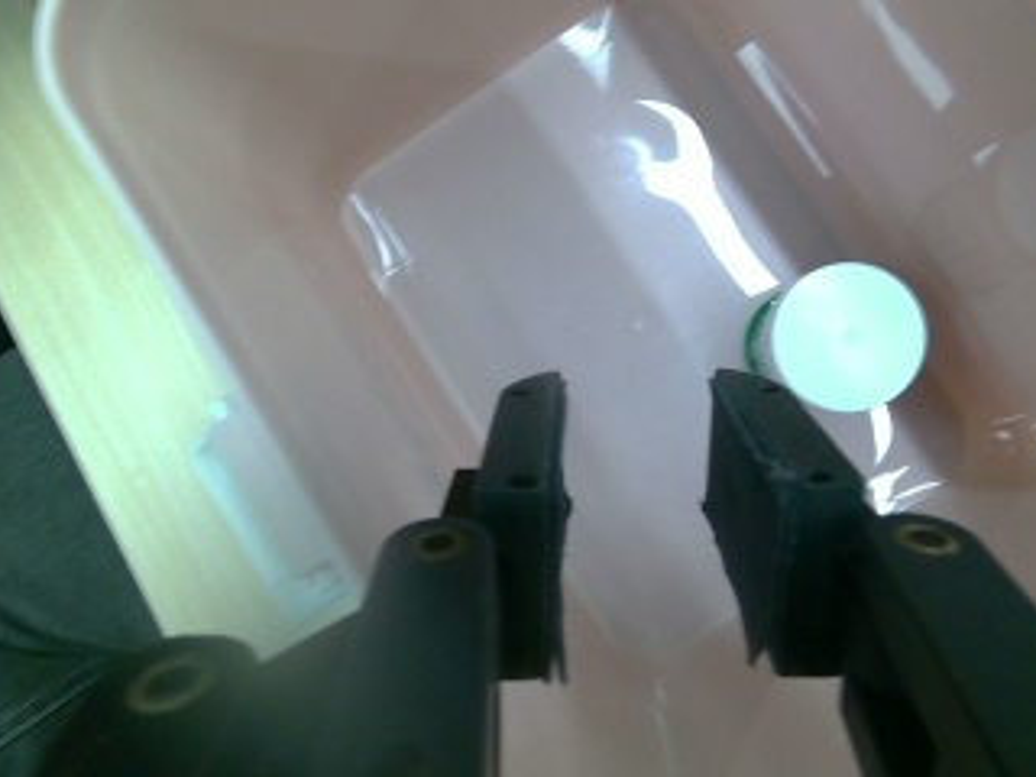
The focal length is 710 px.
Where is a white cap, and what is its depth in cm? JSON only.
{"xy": [849, 335], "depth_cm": 18.7}
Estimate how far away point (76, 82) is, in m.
0.136
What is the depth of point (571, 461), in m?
0.246
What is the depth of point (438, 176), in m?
0.250
